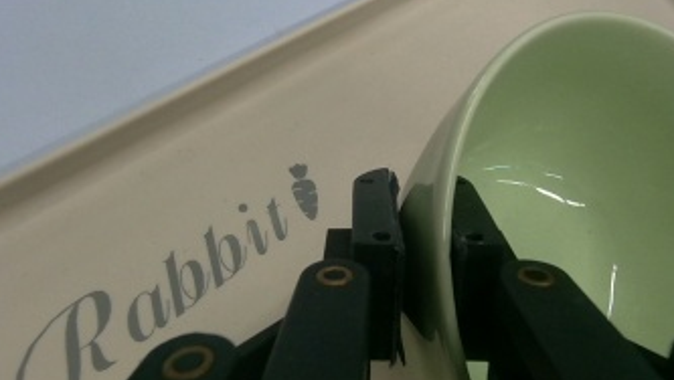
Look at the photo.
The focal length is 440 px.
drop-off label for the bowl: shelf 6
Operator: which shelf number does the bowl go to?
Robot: shelf 6
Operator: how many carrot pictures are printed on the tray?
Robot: There's one carrot printed on it.
Operator: Where along the depth axis is the tray located at [166, 182], counting from the camera? Answer in cm. Use a full sentence.
Robot: The estimated depth of the tray located at [166, 182] from the camera is 14.3 centimetres.
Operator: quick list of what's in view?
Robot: green bowl, beige tray with printing, black gripper fingers
Operator: distance from camera to the bowl wall located at [632, 152]? Answer in cm. Use a full sentence.
Robot: Looking through the camera, the bowl wall located at [632, 152] is about 11.6 centimetres away.
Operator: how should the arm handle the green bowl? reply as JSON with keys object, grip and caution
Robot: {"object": "green bowl", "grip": "pinch the wall at the rim, one finger inside and one outside", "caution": "glossy surface may slip, so grip gently and move slowly"}
